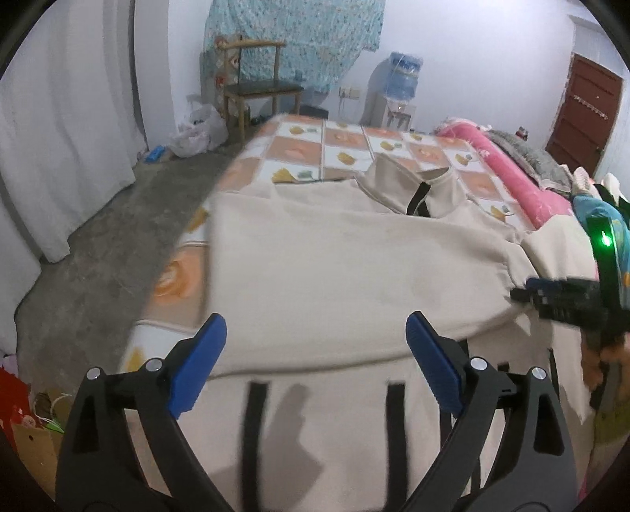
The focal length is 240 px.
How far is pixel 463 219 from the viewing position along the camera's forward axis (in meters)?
0.325

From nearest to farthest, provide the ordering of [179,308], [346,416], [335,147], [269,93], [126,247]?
1. [346,416]
2. [179,308]
3. [335,147]
4. [126,247]
5. [269,93]

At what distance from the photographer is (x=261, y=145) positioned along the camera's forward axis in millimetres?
419

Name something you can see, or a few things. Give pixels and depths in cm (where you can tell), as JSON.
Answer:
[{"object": "water dispenser", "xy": [397, 91]}, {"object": "concrete floor", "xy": [98, 236]}, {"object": "wooden chair", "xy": [256, 91], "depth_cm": 111.6}, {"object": "large cream jacket", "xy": [334, 268], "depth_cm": 23.6}]

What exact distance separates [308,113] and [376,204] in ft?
5.607

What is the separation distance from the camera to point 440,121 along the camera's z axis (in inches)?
67.09

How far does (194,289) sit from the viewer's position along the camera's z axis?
212 millimetres

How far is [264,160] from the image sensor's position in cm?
37.8

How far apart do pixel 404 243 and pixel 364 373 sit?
0.155 metres

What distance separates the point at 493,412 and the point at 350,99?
214.4 cm

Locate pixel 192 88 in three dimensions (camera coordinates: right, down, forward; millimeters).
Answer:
(-926, -1210, 1322)

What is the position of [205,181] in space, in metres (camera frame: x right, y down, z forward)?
(-0.593, -0.368, 1.156)

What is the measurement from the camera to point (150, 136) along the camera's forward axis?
1294 millimetres

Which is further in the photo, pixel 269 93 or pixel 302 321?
pixel 269 93

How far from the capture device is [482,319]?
203 mm

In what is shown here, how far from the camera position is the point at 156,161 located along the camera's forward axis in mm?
1281

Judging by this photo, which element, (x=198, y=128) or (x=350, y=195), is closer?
(x=350, y=195)

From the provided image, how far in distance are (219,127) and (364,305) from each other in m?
1.607
